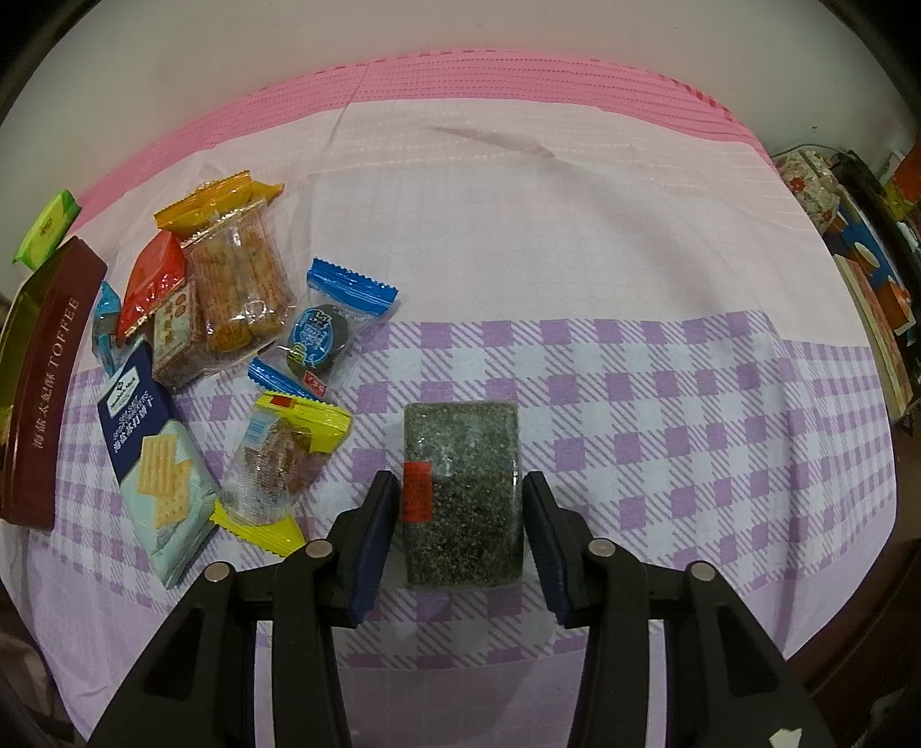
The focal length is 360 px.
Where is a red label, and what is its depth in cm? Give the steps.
Pixel: (417, 473)
Edges: (417, 461), (417, 522)
Apparent size = 522 − 461 = 61 px
True size ≈ 1.9 cm
Depth = focal length × true size ÷ apparent size = 360 × 1.9 ÷ 61 = 11.2 cm
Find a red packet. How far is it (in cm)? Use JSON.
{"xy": [164, 276], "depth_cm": 14.2}
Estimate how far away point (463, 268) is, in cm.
16.5
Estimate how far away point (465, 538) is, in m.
0.103
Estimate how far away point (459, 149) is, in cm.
20.2
